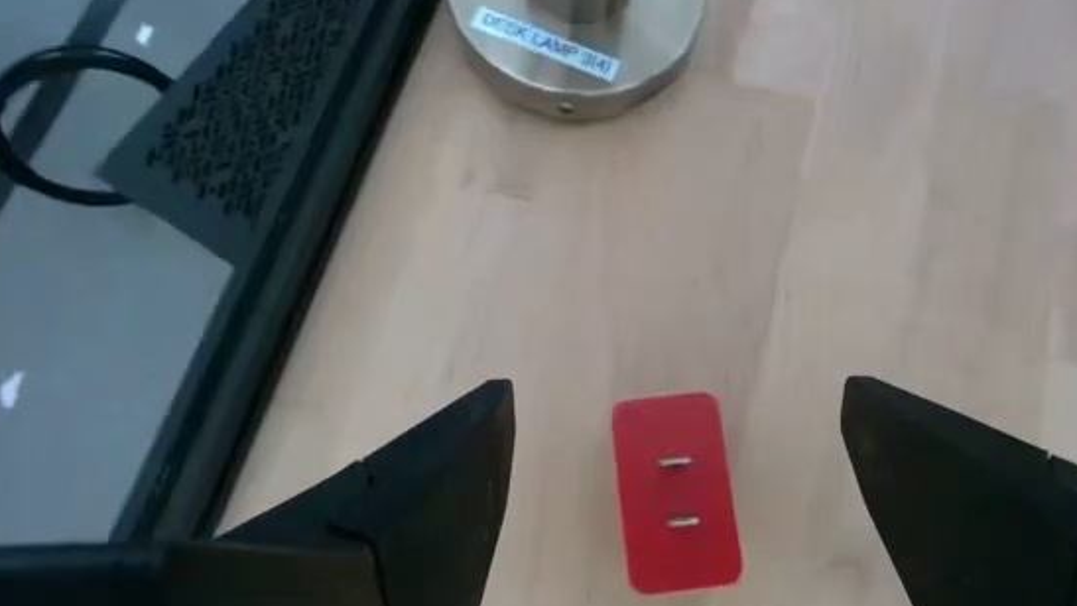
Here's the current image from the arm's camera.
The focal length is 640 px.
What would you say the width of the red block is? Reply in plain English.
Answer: A grasp on the red block requires a jaw opening of about 27 mm.
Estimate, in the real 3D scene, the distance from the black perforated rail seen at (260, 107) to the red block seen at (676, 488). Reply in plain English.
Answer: In the real scene, the black perforated rail and the red block are separated by 565 mm, point to point.
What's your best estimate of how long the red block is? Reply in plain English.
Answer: At its longest, the red block measures roughly 44 mm.
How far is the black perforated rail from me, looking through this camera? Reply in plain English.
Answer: The camera sees the black perforated rail at a depth of 560 mm.
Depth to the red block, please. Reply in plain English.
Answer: The distance from the camera to the red block comes out to 151 mm.
